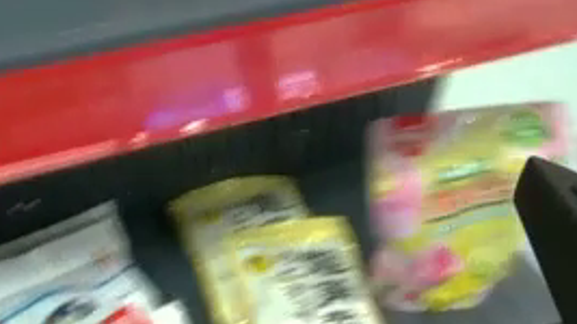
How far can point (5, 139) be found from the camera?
0.845 ft

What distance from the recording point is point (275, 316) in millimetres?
646

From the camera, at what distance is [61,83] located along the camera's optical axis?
261 millimetres

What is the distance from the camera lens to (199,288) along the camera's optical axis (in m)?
0.689

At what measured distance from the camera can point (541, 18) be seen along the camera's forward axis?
34.6 centimetres

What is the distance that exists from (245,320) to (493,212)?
0.799 feet

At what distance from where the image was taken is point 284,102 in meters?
0.303

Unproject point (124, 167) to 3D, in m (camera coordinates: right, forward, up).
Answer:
(-0.169, 0.712, -0.006)

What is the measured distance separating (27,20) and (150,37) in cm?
5.3

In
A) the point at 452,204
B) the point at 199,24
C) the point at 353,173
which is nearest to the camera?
the point at 199,24

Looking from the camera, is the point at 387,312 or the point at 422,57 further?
the point at 387,312

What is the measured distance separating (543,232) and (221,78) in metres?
0.184

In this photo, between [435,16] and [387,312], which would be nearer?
[435,16]

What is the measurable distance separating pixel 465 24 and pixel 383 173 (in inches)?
11.69

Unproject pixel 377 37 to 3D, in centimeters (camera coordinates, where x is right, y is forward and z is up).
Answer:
(3.7, 31.3, 5.2)

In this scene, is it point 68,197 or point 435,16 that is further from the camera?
point 68,197

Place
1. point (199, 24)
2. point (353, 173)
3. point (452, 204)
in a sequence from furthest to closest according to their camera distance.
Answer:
point (353, 173), point (452, 204), point (199, 24)

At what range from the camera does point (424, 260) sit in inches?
25.95

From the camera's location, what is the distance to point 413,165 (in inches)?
24.43

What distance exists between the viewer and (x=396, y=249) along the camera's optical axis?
65.7cm

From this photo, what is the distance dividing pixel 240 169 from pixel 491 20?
478 mm

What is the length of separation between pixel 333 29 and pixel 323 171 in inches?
20.81

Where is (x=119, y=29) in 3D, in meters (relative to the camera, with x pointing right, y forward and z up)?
(-0.066, 0.274, 0.052)
